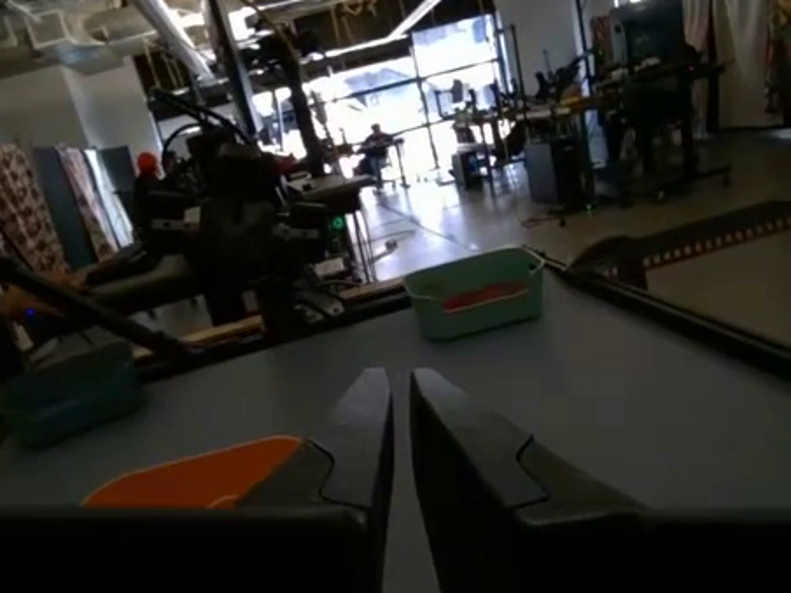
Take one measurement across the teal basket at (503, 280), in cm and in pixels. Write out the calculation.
Physical span ≈ 14.7 cm
Edges: (413, 309), (541, 278)
Apparent span = √((541 - 413)² + (309 - 278)²) = 132 px
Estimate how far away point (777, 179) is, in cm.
375.6
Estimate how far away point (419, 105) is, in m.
5.028
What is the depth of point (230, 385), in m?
0.673
